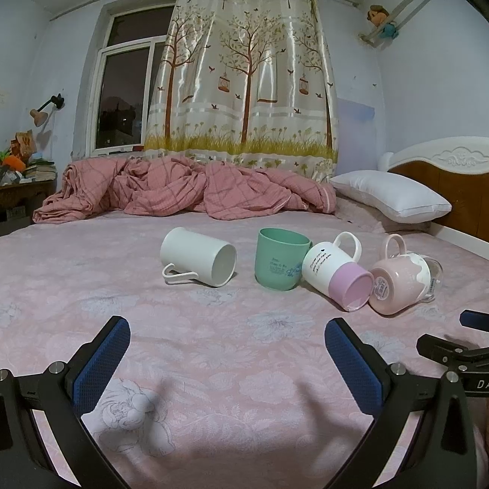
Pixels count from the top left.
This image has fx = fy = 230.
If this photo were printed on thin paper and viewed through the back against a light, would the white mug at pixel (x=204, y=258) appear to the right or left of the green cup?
right
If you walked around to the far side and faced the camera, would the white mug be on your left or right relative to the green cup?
right
